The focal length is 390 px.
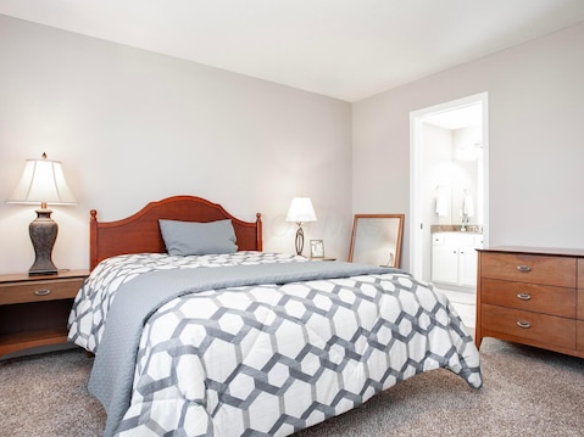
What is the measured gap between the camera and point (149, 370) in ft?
4.20

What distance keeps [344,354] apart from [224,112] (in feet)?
9.01

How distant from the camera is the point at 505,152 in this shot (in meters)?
3.21

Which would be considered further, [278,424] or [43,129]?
[43,129]

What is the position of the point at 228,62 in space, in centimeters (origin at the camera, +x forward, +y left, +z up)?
(358, 57, 141)

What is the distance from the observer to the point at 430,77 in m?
3.81

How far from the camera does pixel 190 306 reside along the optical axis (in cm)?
144

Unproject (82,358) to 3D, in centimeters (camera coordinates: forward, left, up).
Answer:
(275, 146, -98)

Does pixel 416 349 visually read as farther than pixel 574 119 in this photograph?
No

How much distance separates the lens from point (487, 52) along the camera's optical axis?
330cm

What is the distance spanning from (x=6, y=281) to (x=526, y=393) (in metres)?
3.07

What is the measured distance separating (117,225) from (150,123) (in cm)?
90

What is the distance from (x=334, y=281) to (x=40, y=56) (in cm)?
269

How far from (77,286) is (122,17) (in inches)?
74.4

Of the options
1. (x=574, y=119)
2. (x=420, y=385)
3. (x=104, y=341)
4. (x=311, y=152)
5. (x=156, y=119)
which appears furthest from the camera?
(x=311, y=152)

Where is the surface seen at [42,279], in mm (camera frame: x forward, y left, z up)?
(2539, 1593, -391)

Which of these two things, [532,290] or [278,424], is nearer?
[278,424]

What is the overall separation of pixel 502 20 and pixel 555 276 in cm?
183

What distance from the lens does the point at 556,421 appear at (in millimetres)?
1751

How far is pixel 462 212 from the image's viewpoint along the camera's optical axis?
5.73 m

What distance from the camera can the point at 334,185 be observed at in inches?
179

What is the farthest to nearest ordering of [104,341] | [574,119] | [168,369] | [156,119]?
[156,119] > [574,119] > [104,341] > [168,369]

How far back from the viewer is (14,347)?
2480 mm
